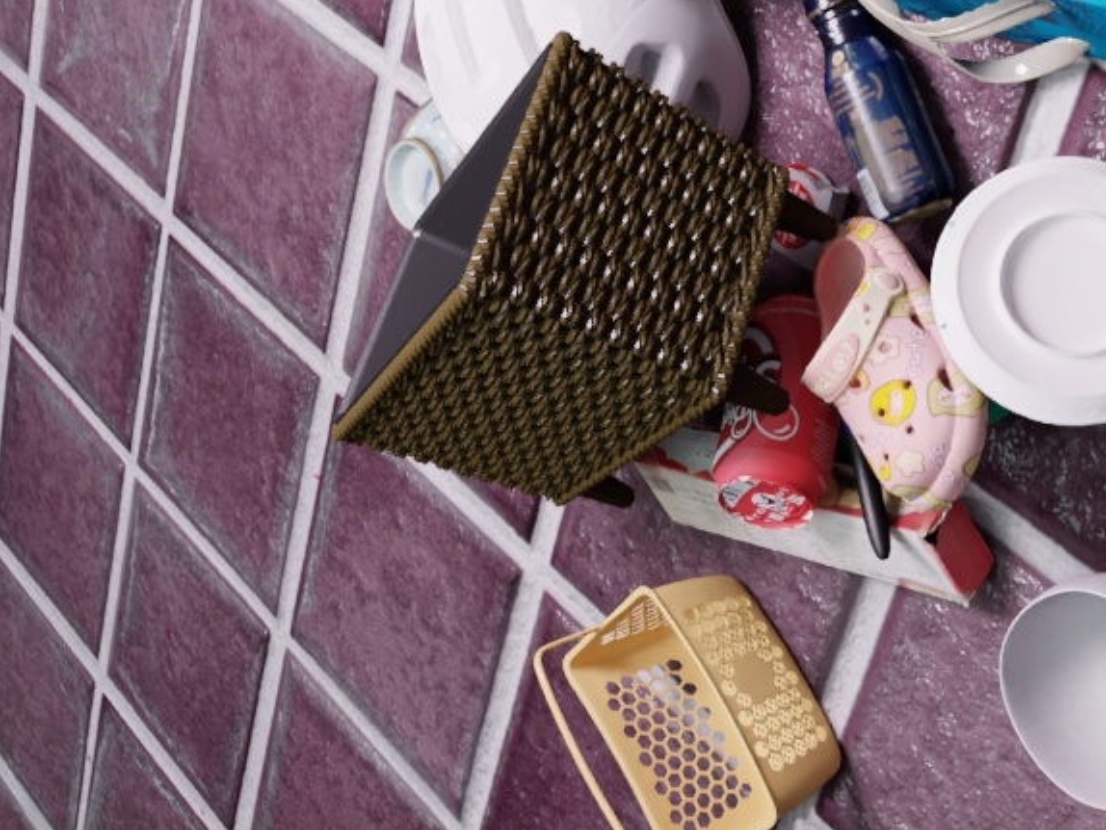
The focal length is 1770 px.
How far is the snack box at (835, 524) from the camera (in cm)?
118.9
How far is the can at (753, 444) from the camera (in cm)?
114.2
